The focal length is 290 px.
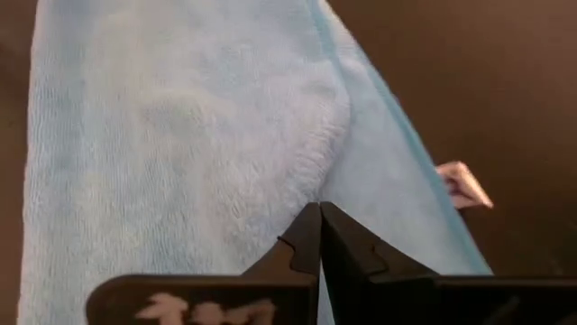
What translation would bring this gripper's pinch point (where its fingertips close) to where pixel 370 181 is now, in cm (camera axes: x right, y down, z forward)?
(3.0, -1.0, 3.8)

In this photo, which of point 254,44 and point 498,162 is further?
point 254,44

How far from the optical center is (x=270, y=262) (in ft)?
0.203

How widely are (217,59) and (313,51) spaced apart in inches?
2.33

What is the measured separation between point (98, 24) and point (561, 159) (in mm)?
285

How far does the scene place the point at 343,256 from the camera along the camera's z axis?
7.2 cm

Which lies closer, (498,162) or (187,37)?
(498,162)

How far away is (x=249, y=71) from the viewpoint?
175 mm

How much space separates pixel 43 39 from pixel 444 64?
0.256 metres

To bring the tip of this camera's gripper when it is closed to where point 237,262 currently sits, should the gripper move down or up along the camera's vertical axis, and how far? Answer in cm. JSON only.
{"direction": "down", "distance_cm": 2.6}

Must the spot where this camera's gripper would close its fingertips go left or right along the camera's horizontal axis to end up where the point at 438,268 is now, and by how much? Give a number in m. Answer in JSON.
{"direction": "right", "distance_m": 0.056}

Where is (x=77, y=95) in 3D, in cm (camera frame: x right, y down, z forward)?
(-12.8, -4.1, 17.4)

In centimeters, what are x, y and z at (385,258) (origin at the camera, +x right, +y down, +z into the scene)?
(2.1, 2.1, 6.3)

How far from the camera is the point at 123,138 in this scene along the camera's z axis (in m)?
0.162

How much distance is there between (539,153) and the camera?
14.5 centimetres

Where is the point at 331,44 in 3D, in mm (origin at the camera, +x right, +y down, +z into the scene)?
(26, -74, 180)

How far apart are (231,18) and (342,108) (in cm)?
10.0

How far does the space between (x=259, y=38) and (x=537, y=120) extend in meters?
0.164

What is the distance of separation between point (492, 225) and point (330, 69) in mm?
116

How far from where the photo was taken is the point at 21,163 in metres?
0.167

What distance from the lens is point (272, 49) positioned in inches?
7.10

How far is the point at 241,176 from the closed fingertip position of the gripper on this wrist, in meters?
0.055

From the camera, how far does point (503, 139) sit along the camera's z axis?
15.0 centimetres

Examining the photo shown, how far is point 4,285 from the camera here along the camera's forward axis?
143mm

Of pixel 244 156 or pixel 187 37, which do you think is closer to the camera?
pixel 244 156
